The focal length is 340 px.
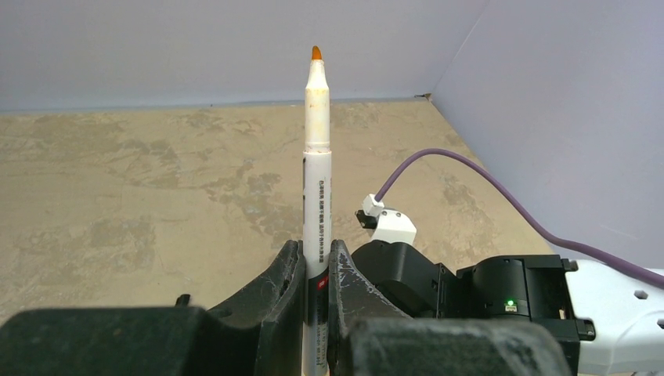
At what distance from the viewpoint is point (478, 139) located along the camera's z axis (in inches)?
33.85

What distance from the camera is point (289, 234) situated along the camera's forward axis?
51.9cm

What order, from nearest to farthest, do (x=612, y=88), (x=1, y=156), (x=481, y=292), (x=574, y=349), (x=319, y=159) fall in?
(x=319, y=159), (x=574, y=349), (x=481, y=292), (x=1, y=156), (x=612, y=88)

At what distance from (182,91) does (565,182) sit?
783mm

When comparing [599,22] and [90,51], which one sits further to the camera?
[599,22]

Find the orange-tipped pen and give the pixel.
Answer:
[317, 156]

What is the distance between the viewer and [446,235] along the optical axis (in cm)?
62.6

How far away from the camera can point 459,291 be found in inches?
10.91

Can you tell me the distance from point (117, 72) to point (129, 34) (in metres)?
0.07

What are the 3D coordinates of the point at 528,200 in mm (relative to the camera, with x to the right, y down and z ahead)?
(442, 20, 773)

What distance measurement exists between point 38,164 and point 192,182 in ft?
0.65

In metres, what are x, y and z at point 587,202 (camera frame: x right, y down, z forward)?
(0.505, 0.022, 0.671)

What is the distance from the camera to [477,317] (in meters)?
0.24

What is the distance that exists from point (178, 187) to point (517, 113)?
72.3cm

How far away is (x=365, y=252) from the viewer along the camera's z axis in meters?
0.28

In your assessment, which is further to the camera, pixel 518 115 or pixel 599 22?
pixel 518 115

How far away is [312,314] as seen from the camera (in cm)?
11.9

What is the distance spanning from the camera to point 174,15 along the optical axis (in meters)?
0.51
